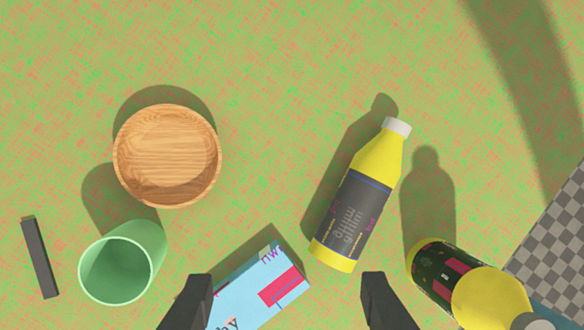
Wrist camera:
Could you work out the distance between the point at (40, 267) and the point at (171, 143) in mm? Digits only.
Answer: 188
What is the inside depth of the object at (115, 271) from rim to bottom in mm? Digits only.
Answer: 76
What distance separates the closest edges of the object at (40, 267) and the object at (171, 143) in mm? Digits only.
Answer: 104
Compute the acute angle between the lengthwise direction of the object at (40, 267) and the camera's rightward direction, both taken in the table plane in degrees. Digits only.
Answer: 77
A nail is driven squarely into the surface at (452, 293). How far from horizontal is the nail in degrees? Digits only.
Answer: 1
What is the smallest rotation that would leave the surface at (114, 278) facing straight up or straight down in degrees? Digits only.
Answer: 88
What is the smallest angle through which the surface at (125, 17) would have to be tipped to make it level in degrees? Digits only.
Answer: 0
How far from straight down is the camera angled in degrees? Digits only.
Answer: 9
